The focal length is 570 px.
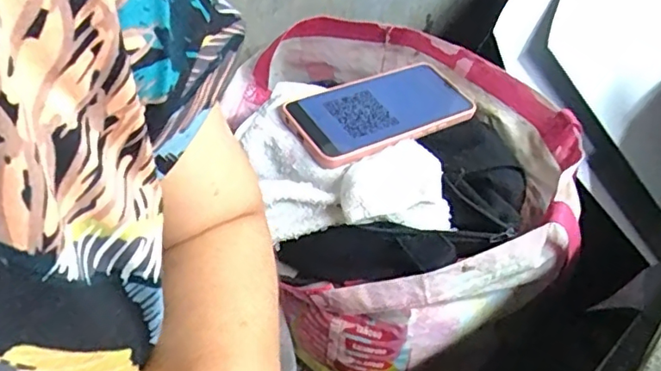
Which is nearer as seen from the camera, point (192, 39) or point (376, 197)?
point (192, 39)

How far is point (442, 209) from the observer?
0.427 m

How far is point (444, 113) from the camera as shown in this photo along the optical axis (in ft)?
1.639

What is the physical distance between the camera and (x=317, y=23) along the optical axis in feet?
1.961

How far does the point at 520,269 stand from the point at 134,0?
333 millimetres

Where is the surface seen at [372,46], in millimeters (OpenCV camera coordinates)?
(45, -150, 606)

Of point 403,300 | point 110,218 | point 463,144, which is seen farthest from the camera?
point 463,144

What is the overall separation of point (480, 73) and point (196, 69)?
38.5 centimetres

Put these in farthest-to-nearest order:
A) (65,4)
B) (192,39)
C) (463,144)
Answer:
(463,144), (192,39), (65,4)

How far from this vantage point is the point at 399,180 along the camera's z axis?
439mm

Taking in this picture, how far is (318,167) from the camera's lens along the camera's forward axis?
0.449 m

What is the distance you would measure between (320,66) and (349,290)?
12.06 inches

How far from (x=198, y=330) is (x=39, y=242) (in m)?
0.084

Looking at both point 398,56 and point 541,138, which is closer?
point 541,138

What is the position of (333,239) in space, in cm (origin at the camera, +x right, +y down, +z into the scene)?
(0.3, 4.1, 42.5)

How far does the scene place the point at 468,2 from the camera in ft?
3.163

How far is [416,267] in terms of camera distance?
39.6 cm

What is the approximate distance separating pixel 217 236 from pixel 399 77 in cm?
30.2

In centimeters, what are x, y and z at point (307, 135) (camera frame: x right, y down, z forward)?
(-1.9, -4.0, 45.7)

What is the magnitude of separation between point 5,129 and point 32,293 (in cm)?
5.6

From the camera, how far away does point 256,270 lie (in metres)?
0.282

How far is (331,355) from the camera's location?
0.456 metres
